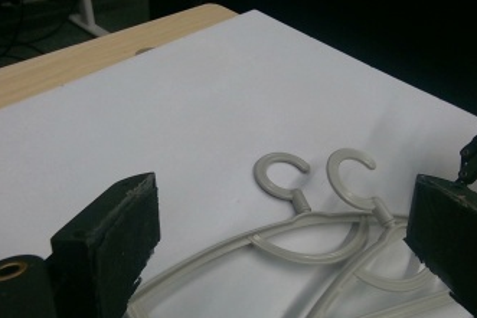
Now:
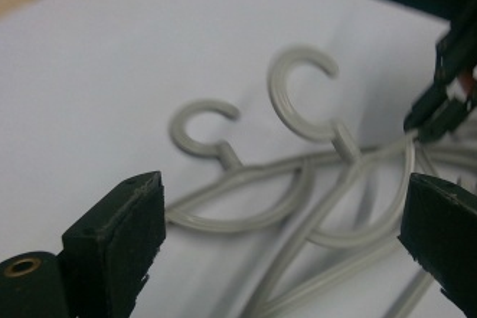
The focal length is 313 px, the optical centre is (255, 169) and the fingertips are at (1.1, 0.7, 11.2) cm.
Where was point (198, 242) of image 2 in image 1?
[272, 266]
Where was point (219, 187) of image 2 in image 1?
[291, 225]
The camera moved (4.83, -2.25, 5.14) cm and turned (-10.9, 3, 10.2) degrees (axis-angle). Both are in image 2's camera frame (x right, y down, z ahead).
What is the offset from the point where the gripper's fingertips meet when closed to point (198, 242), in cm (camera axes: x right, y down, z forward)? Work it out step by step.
In image 1: (272, 266)
Lens distortion: small
Corrected for the turn = (272, 266) rotated by (10.9, -3, -10.2) degrees = (266, 201)
Disparity in x = 266 − 198 = 68 px
Pixels from centre = 266 − 255 = 11 px
Depth = (focal length × move right − pixels from centre × move ahead) ÷ disparity = (313 × 4.83 − 11 × 5.14) ÷ 68 = (1511.79 − 56.54) ÷ 68 = 1455.25 ÷ 68 = 21.4 cm
Right of the camera = (x − centre x) × depth ÷ focal length = (198 − 255) × 21.4 ÷ 313 = -3.9 cm
Down from the camera = (y − centre y) × depth ÷ focal length = (242 − 169) × 21.4 ÷ 313 = 5.0 cm
From the fingertips = (right, down, depth) − fingertips = (-3.9, 5.0, 21.4) − (1.1, 0.7, 11.2) = (-5.0, 4.3, 10.2) cm
Between the fingers? no
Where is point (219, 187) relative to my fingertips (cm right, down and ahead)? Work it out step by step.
In image 1: (291, 225)
Lens distortion: small
Corrected for the turn = (291, 225) rotated by (10.9, -3, -10.2) degrees = (278, 159)
Disparity in x = 278 − 219 = 59 px
Pixels from centre = 278 − 255 = 23 px
Depth = (focal length × move right − pixels from centre × move ahead) ÷ disparity = (313 × 4.83 − 23 × 5.14) ÷ 59 = (1511.79 − 118.22) ÷ 59 = 1393.57 ÷ 59 = 23.6 cm
Right of the camera = (x − centre x) × depth ÷ focal length = (219 − 255) × 23.6 ÷ 313 = -2.7 cm
Down from the camera = (y − centre y) × depth ÷ focal length = (187 − 169) × 23.6 ÷ 313 = 1.4 cm
From the fingertips = (right, down, depth) − fingertips = (-2.7, 1.4, 23.6) − (1.1, 0.7, 11.2) = (-3.8, 0.7, 12.4) cm
Between the fingers? no
